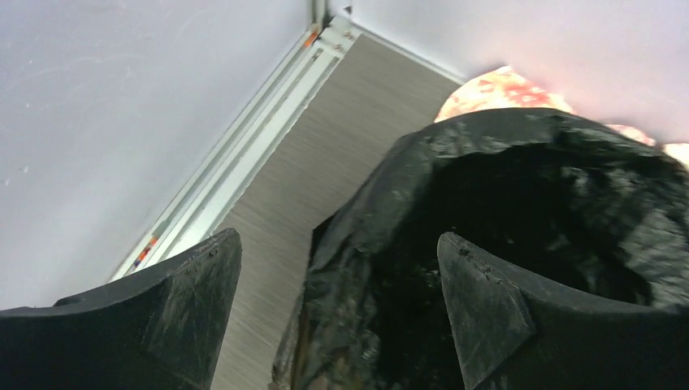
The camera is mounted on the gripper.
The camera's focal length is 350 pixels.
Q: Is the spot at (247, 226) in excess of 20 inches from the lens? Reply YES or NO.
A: NO
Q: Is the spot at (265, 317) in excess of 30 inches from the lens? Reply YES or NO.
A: NO
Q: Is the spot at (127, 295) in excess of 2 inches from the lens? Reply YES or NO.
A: YES
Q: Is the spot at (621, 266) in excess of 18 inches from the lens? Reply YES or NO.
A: NO
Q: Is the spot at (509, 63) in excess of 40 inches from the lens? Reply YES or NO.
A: NO
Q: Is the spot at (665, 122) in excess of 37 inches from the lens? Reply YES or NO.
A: NO
